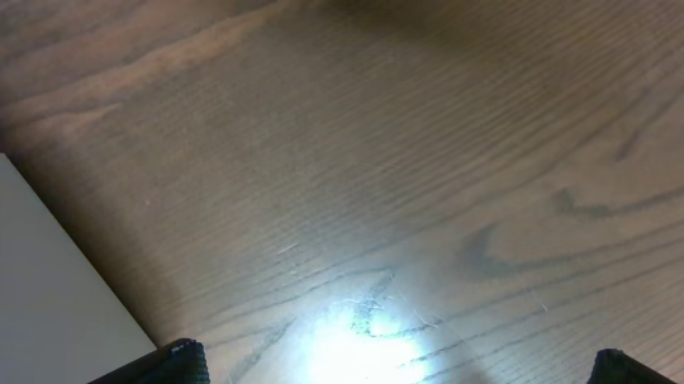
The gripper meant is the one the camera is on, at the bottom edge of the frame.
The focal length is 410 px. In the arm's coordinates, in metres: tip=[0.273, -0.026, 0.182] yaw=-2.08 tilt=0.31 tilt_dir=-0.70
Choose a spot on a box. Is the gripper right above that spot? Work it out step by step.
Box: pixel (46, 279)
Where the gripper would land: (380, 240)
Gap right in the image ≈ -0.204 m
Gap up in the image ≈ -0.018 m
Image right, in the arm's axes = (cos(yaw), sin(yaw)) = (cos(-2.08), sin(-2.08)) = (-0.487, -0.873)
Image up, in the arm's axes = (-sin(yaw), cos(yaw)) = (0.873, -0.487)
Move = gap right × image right + gap up × image up = -0.204 × (-0.487, -0.873) + (-0.018) × (0.873, -0.487) = (0.084, 0.187) m
New position = tip + move = (0.273, -0.026) + (0.084, 0.187) = (0.357, 0.161) m
Length of the move = √(0.084² + 0.187²) = 0.205 m
Lined up (within 0.02 m)? 0.205 ≥ 0.02, so no
